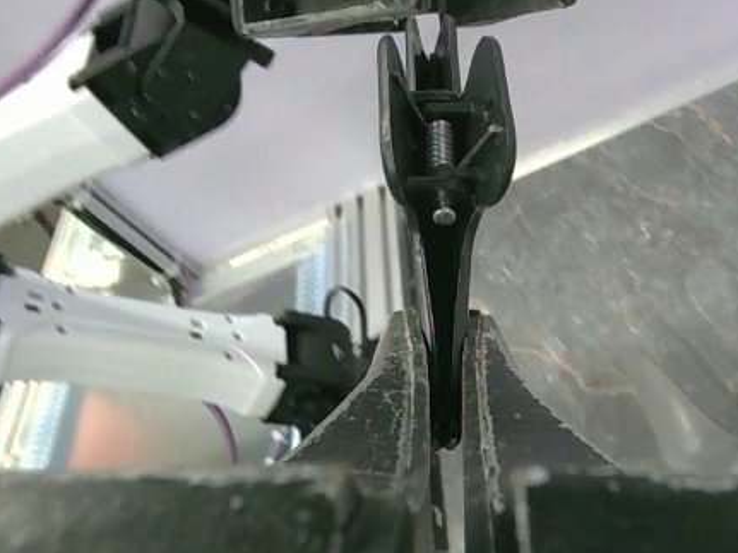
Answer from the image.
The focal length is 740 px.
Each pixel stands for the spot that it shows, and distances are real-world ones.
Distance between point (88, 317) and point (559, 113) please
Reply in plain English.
Just about 509 millimeters.
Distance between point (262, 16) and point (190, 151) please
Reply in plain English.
Just about 611 millimeters.
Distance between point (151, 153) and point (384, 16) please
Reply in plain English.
Just about 219 millimeters.
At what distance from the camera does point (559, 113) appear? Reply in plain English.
It's about 773 millimeters away.
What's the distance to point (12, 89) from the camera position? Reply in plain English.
Depth: 393 millimeters.
